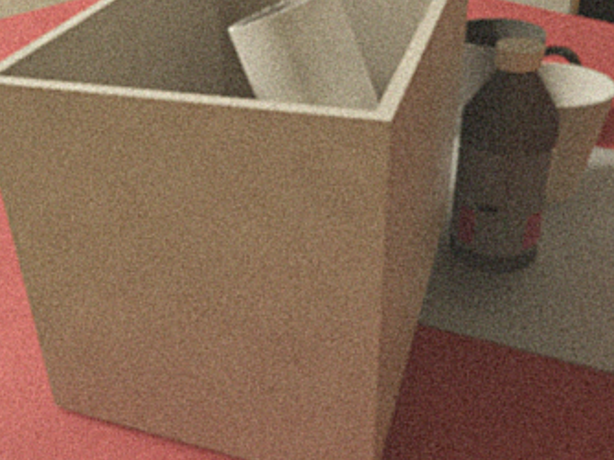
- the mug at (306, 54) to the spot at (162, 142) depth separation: 4.9 inches.
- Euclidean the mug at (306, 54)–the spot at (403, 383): 8.4 inches.
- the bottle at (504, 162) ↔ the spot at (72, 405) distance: 12.8 inches.
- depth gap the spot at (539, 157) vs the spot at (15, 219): 5.8 inches.
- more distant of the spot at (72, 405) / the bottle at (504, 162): The bottle at (504, 162).
